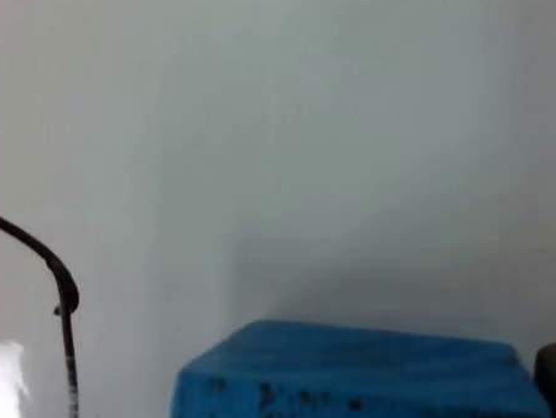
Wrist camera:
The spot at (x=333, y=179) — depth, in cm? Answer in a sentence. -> From where the picture was taken, the spot at (x=333, y=179) is about 15.2 centimetres away.
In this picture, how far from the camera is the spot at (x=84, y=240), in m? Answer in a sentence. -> In this image, the depth of the spot at (x=84, y=240) is roughly 0.164 metres.
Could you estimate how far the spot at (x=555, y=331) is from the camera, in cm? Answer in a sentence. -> The estimated depth of the spot at (x=555, y=331) from the camera is 14.2 centimetres.
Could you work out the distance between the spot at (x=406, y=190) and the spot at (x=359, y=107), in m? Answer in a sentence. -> Measured point to point, the spot at (x=406, y=190) and the spot at (x=359, y=107) are 0.019 metres apart.
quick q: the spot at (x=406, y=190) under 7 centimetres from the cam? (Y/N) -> N
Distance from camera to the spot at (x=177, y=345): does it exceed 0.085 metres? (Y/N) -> Y
